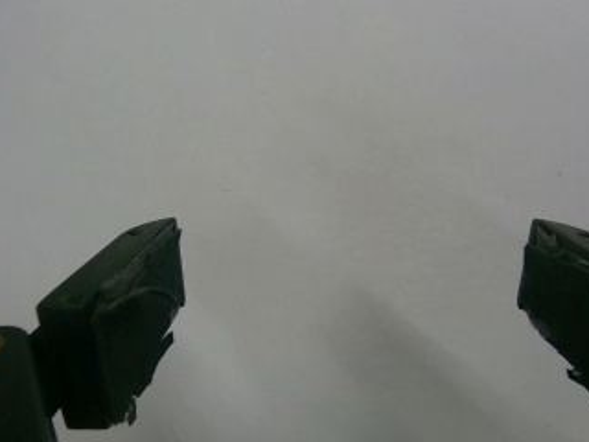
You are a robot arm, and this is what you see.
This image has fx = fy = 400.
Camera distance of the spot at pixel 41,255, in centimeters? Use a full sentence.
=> The distance from the camera to the spot at pixel 41,255 is 17.0 centimeters.
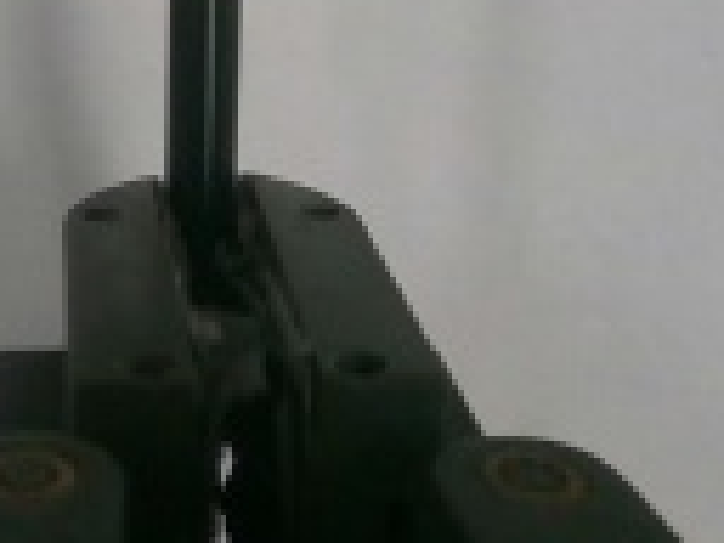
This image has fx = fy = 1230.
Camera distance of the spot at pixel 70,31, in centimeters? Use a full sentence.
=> The distance from the camera to the spot at pixel 70,31 is 15.8 centimeters.
